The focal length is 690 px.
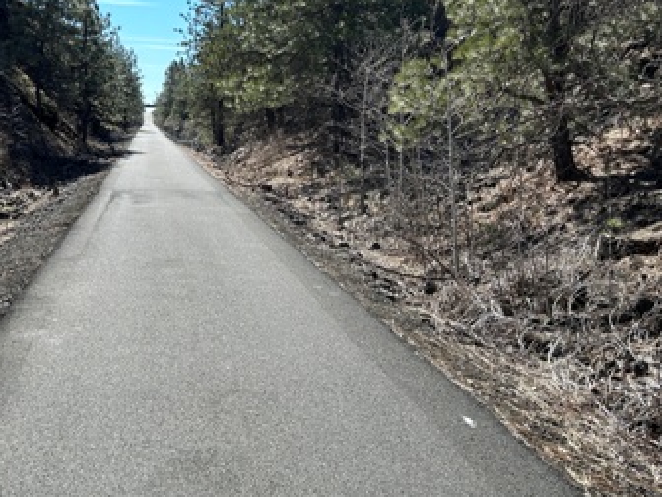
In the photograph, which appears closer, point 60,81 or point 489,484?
point 489,484

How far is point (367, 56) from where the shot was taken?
14388 millimetres

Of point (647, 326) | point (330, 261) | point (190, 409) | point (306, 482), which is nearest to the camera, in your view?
point (306, 482)

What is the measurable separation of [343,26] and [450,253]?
29.0 ft

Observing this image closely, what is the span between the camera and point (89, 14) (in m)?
36.0

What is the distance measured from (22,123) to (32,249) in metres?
19.4

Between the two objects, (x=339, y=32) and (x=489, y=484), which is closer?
(x=489, y=484)

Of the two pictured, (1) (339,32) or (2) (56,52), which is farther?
(2) (56,52)

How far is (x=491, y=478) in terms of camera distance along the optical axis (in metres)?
4.01

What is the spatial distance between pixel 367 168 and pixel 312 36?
12.5 ft

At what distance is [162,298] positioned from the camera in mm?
7417

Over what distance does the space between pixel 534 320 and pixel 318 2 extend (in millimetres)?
12390

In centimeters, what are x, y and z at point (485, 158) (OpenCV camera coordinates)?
(284, -169, 1296)

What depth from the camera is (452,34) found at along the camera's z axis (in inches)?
461

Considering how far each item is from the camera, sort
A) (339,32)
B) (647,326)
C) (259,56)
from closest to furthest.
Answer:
(647,326) < (339,32) < (259,56)

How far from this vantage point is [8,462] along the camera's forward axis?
379cm

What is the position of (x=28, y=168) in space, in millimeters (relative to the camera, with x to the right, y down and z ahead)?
(-9856, -2592, 21589)

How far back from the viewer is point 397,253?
11561mm

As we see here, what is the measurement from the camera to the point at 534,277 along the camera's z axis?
8.19 m

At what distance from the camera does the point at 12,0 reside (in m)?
31.9

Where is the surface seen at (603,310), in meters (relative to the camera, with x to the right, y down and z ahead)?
(2.69, 0.59, 7.22)

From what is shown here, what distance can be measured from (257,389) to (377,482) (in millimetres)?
1438

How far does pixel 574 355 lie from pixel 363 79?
904cm
